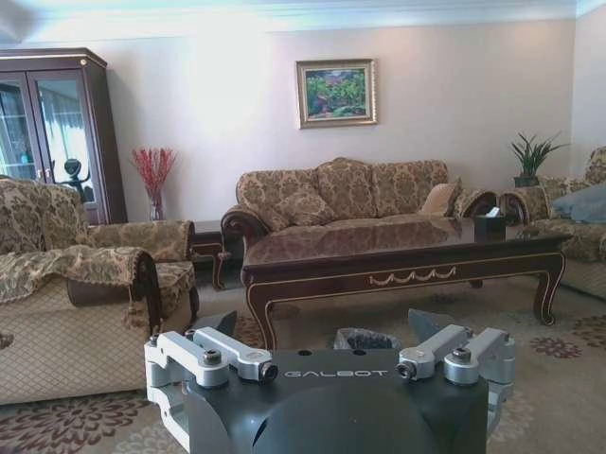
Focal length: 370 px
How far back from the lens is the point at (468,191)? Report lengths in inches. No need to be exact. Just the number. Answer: 123
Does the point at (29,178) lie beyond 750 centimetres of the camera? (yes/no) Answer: No.
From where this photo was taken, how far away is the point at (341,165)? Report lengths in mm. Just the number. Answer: 3656
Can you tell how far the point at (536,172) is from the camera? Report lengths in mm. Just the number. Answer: 3860
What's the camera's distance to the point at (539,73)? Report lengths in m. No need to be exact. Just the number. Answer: 3.92
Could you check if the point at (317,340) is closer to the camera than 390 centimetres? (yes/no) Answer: Yes.
